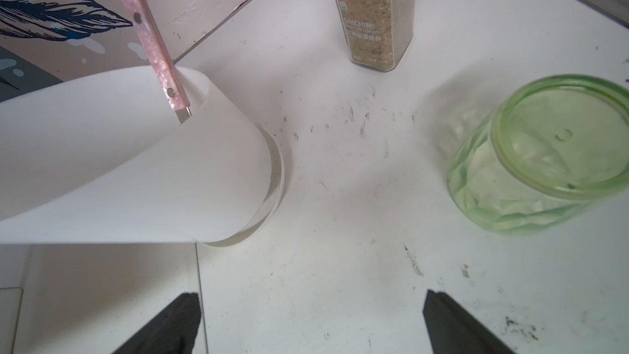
How far apart are the fingertips and the spice jar?
A) 258 millimeters B) 182 millimeters
B)
